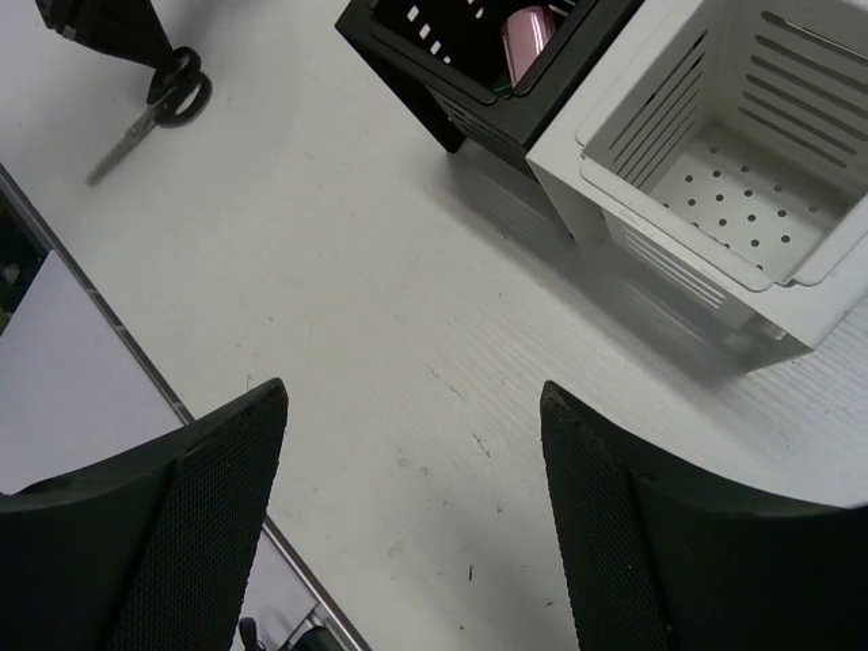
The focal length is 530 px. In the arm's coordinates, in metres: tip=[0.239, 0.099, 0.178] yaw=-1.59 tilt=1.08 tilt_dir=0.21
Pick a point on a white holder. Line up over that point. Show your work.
White holder: pixel (651, 233)
Going straight down, the gripper lands at: (536, 403)
Offset right in the picture ≈ 0.065 m
Offset up in the picture ≈ 0.049 m
Picture right, in the arm's axes = (cos(yaw), sin(yaw)) = (cos(-1.59), sin(-1.59)) = (-0.019, -1.000)
Picture up, in the arm's axes = (-sin(yaw), cos(yaw)) = (1.000, -0.019)
Move = offset right * picture right + offset up * picture up = 0.065 * (-0.019, -1.000) + 0.049 * (1.000, -0.019) = (0.048, -0.066) m
New position = tip + move = (0.239, 0.099) + (0.048, -0.066) = (0.287, 0.033) m
Length of the move = sqrt(0.048^2 + (-0.066)^2) = 0.082 m
Lined up already (within 0.02 m)? 0.082 >= 0.02, so no
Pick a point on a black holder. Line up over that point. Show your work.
Black holder: pixel (434, 84)
Going straight down, the gripper lands at: (536, 403)
Offset right in the picture ≈ -0.008 m
Offset up in the picture ≈ 0.117 m
Picture right, in the arm's axes = (cos(yaw), sin(yaw)) = (cos(-1.59), sin(-1.59)) = (-0.019, -1.000)
Picture up, in the arm's axes = (-sin(yaw), cos(yaw)) = (1.000, -0.019)
Move = offset right * picture right + offset up * picture up = -0.008 * (-0.019, -1.000) + 0.117 * (1.000, -0.019) = (0.117, 0.006) m
New position = tip + move = (0.239, 0.099) + (0.117, 0.006) = (0.356, 0.105) m
Length of the move = sqrt(0.117^2 + 0.006^2) = 0.117 m
Lined up already (within 0.02 m)? 0.117 >= 0.02, so no
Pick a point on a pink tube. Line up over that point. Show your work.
Pink tube: pixel (522, 41)
Going straight down, the gripper lands at: (536, 403)
Offset right in the picture ≈ 0.011 m (measured parallel to the ground, though from here the point appears left of the landing spot)
Offset up in the picture ≈ 0.177 m
Picture right, in the arm's axes = (cos(yaw), sin(yaw)) = (cos(-1.59), sin(-1.59)) = (-0.019, -1.000)
Picture up, in the arm's axes = (-sin(yaw), cos(yaw)) = (1.000, -0.019)
Move = offset right * picture right + offset up * picture up = 0.011 * (-0.019, -1.000) + 0.177 * (1.000, -0.019) = (0.177, -0.014) m
New position = tip + move = (0.239, 0.099) + (0.177, -0.014) = (0.416, 0.085) m
Length of the move = sqrt(0.177^2 + (-0.014)^2) = 0.178 m
Lined up already (within 0.02 m)? 0.178 >= 0.02, so no
